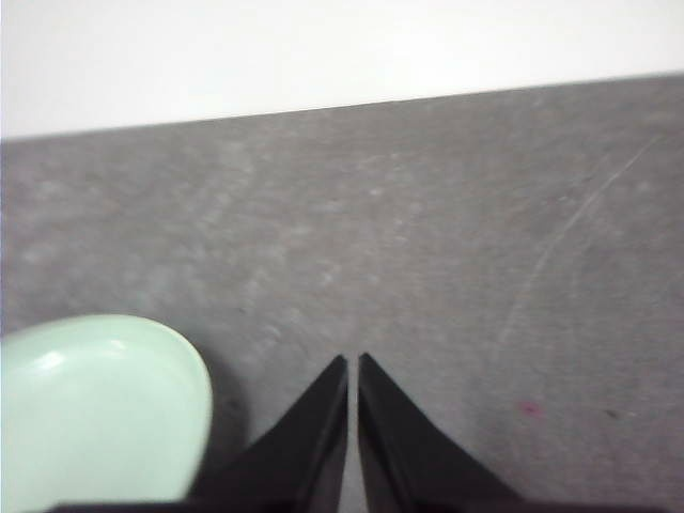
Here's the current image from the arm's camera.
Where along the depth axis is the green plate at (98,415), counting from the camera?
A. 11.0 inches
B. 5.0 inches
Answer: A
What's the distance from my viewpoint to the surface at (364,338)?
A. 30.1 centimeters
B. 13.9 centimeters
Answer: A
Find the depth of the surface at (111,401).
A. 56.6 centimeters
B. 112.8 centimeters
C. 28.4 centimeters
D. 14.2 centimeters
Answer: C
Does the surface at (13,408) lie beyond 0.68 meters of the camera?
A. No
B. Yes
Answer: A
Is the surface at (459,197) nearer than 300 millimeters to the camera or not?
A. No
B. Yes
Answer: A
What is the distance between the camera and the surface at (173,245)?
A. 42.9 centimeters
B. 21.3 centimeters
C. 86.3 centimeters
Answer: A
